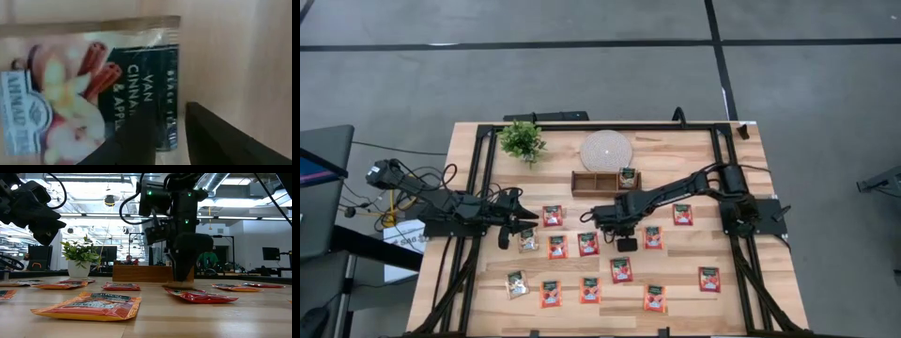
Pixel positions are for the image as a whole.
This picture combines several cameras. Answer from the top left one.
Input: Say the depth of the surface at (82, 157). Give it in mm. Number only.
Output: 113
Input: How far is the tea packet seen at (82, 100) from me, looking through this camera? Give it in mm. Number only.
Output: 105
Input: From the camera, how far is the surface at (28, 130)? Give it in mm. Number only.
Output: 106
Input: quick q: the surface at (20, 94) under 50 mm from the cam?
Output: nope
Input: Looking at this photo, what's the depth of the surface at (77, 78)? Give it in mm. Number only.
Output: 102
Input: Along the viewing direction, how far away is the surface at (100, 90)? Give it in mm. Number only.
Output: 104
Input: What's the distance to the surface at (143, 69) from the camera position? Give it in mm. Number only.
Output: 102
